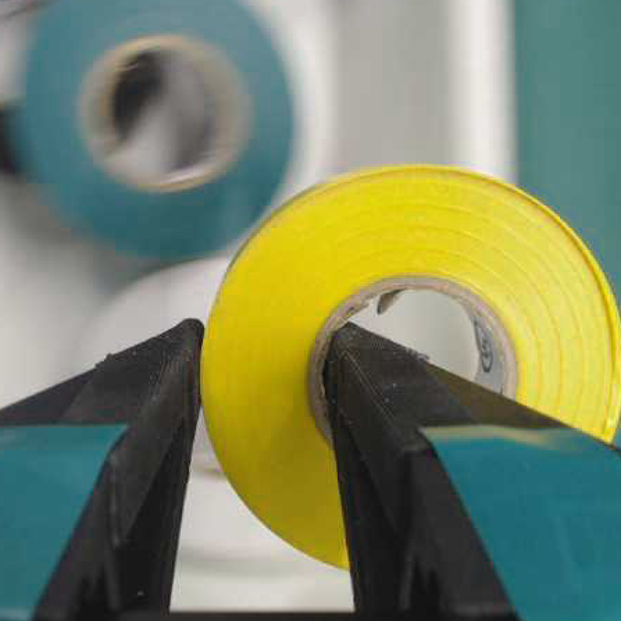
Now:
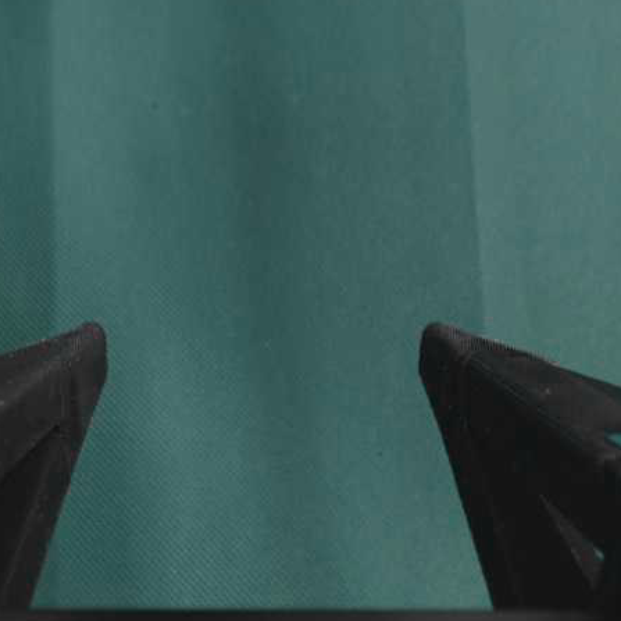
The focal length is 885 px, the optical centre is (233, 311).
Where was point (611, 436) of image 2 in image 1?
on the gripper
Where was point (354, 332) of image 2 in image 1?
out of view
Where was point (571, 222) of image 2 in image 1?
out of view
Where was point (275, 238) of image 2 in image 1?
out of view
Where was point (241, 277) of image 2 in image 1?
out of view
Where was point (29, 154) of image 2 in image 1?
hidden
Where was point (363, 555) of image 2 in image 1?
out of view
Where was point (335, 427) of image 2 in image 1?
out of view
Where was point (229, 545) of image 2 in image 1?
out of view
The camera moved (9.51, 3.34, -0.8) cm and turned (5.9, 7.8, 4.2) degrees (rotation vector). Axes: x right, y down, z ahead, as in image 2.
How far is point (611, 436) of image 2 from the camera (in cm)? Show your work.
Match in image 1: it moves with the camera, so can't triangulate
Estimated depth ~ 10.1 cm
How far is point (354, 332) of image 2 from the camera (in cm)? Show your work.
Match in image 1: out of view, so can't triangulate
Estimated depth ~ 24.3 cm
